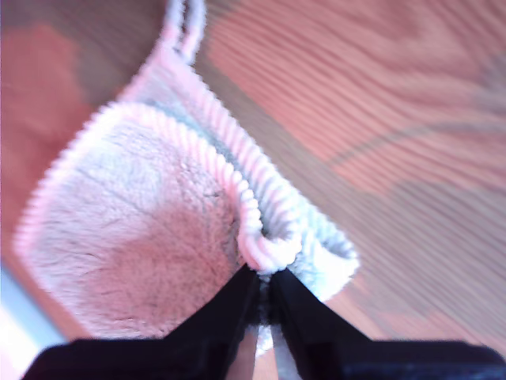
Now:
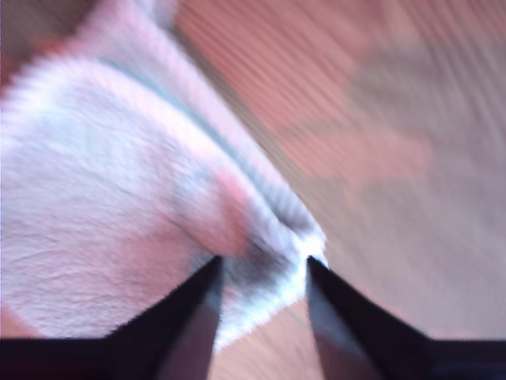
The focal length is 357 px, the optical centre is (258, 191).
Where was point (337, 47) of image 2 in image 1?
[371, 61]
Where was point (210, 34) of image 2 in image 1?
[246, 66]
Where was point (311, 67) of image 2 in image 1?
[346, 84]
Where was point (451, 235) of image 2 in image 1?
out of view
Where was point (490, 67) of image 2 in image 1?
out of view
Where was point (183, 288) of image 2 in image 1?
on the gripper
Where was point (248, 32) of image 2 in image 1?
[281, 58]
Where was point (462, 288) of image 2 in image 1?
out of view
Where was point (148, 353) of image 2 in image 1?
on the gripper
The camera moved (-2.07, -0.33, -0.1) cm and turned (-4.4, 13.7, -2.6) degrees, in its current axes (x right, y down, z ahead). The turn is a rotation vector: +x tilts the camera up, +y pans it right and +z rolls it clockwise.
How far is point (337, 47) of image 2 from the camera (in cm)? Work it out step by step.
Match in image 1: (371, 61)
Lens distortion: small
Without the rotation = (371, 61) rotated by (4.4, -13.7, 2.6) degrees = (290, 39)
Parallax in x = 290 - 337 = -47 px
Pixels from centre = 290 - 258 = 32 px
Depth = (focal length * move right - pixels from centre * move ahead) / parallax = (357 * (-2.07) - 32 * (-0.1)) / (-47) = (-738.99 - (-3.2)) / (-47) = -735.79 / (-47) = 15.7 cm
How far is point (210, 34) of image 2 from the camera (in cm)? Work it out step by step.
Match in image 1: (246, 66)
Lens distortion: small
Without the rotation = (246, 66) rotated by (4.4, -13.7, 2.6) degrees = (163, 26)
Parallax in x = 163 - 210 = -47 px
Pixels from centre = 163 - 258 = -95 px
Depth = (focal length * move right - pixels from centre * move ahead) / parallax = (357 * (-2.07) - (-95) * (-0.1)) / (-47) = (-738.99 - 9.5) / (-47) = -748.49 / (-47) = 15.9 cm
